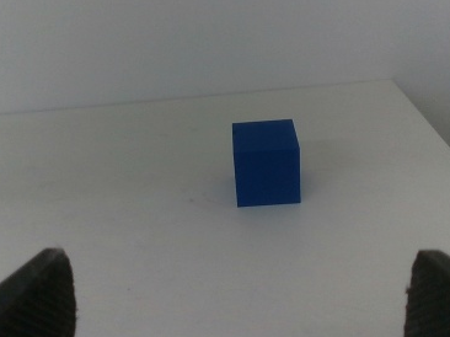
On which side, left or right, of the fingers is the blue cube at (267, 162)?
right
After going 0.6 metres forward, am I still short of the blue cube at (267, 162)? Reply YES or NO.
NO.
